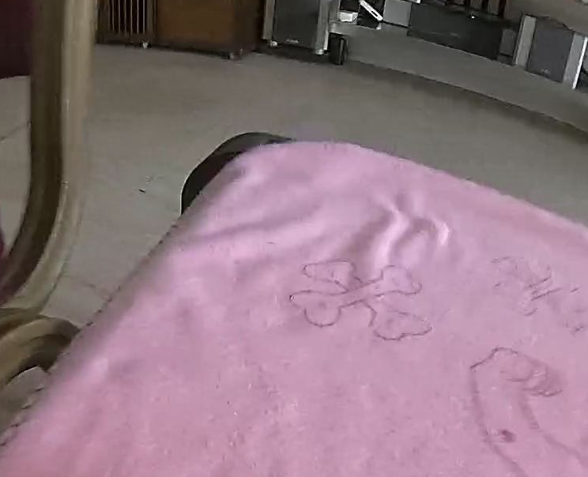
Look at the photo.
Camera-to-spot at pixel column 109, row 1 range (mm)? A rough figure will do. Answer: About 2069 millimeters.
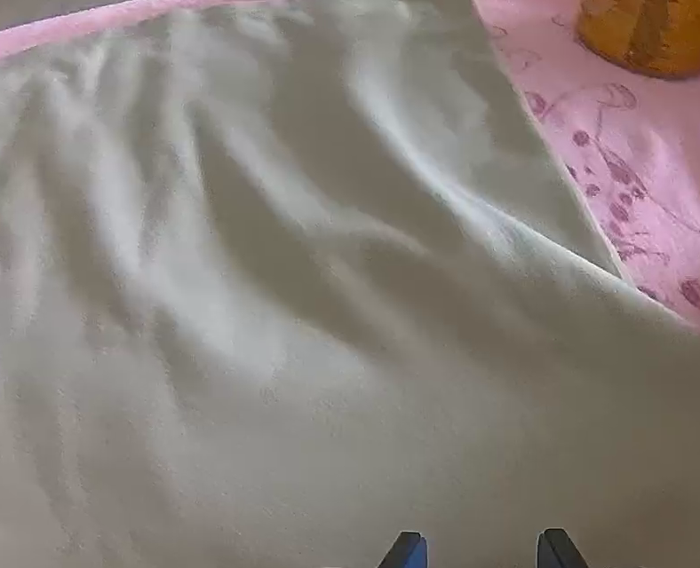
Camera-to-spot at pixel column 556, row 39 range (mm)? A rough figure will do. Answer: About 384 millimeters.
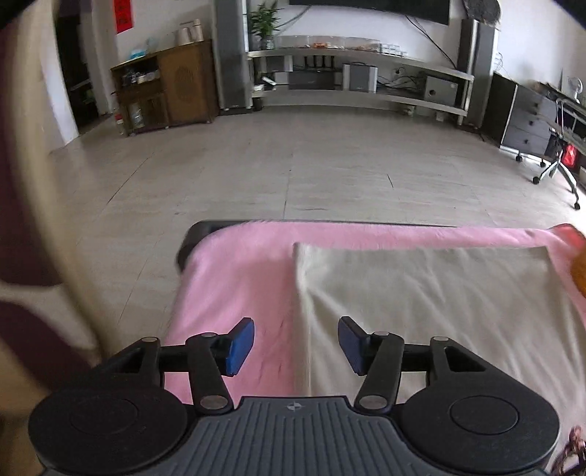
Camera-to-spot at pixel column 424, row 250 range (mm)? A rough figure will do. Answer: About 303 millimeters.
